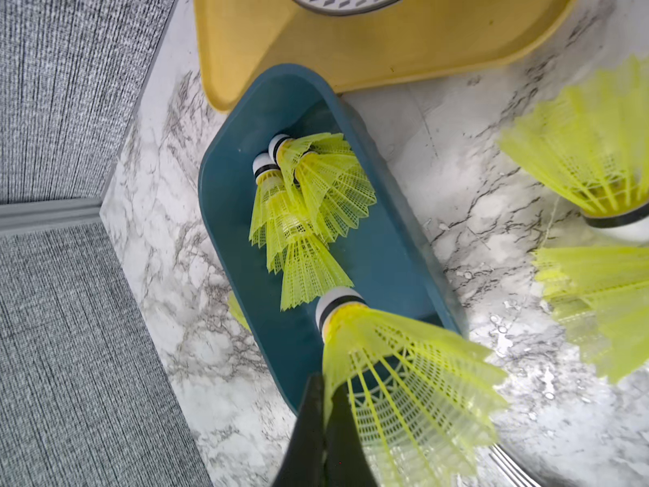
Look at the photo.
nearer item, the surface at (18, 160) vs the tray near (363, 47): The tray near (363, 47)
nearer item, the surface at (308, 468) vs the surface at (647, 473): The surface at (308, 468)
nearer item, the surface at (374, 303) vs the surface at (427, 108): The surface at (427, 108)
nearer item, the surface at (558, 236) vs the surface at (46, 300): The surface at (558, 236)
3D dist the tray near (363, 47) to the surface at (427, 108): 65 mm
the surface at (558, 236) distance from the surface at (308, 468): 184 mm
